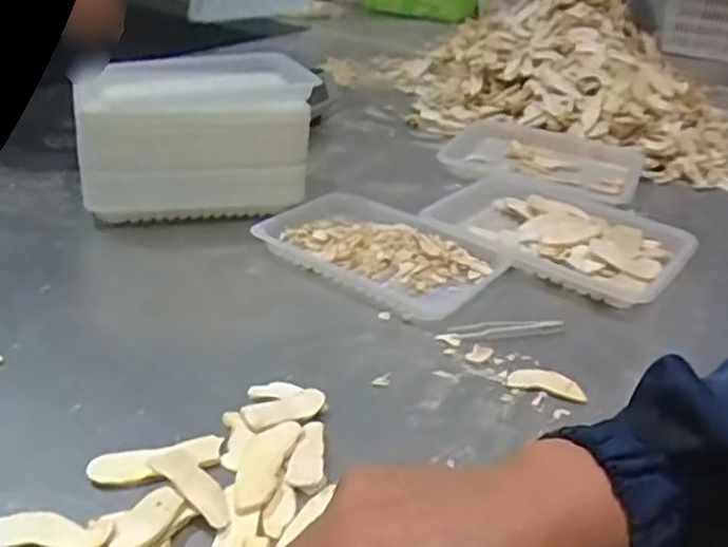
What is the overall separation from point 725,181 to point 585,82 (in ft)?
0.853

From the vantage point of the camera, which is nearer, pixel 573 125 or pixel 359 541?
pixel 359 541

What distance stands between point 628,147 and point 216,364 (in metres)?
0.771

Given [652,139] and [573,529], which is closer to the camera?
[573,529]

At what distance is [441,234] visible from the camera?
2.462 feet

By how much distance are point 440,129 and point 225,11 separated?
49.3 cm

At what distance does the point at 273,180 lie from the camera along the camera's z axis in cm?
77.0

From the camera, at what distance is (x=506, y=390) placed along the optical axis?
1.826 feet

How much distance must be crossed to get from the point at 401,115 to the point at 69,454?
866 mm

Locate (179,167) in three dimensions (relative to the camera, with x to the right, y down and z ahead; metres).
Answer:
(-0.190, -0.109, 0.723)

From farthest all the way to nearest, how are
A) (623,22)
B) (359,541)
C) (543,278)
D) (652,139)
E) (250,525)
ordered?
(623,22) → (652,139) → (543,278) → (250,525) → (359,541)

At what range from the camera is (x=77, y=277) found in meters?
0.642

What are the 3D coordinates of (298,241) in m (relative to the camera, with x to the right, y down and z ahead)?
(-0.069, -0.034, 0.736)

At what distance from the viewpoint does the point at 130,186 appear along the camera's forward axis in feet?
2.347

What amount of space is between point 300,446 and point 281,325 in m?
0.159

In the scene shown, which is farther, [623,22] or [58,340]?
[623,22]

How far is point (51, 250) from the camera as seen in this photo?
675 millimetres

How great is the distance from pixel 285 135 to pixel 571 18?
0.710 meters

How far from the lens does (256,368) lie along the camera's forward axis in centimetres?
54.8

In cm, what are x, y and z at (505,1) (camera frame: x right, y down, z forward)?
(40.6, -77.7, 200.5)

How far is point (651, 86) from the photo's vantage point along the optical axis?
114.2 cm

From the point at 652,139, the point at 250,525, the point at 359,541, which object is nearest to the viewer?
the point at 359,541

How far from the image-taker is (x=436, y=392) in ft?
1.795
